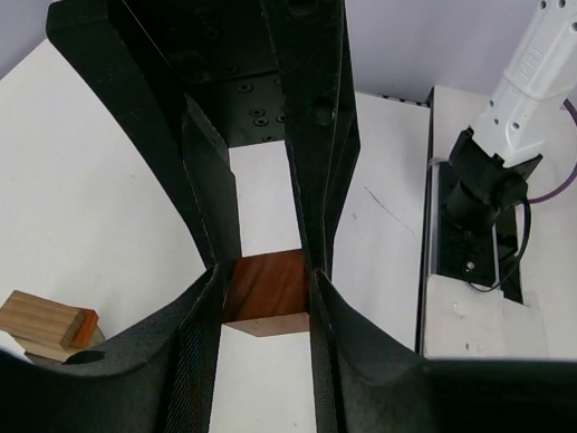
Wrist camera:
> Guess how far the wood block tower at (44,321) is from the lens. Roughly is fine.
33 centimeters
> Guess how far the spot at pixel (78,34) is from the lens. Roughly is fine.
12 centimeters
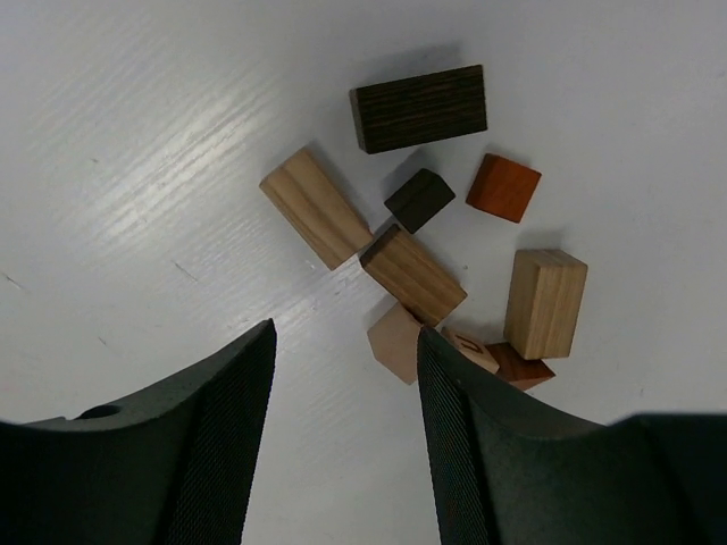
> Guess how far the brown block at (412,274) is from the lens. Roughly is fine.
25 centimeters
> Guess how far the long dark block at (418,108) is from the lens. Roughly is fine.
20 centimeters
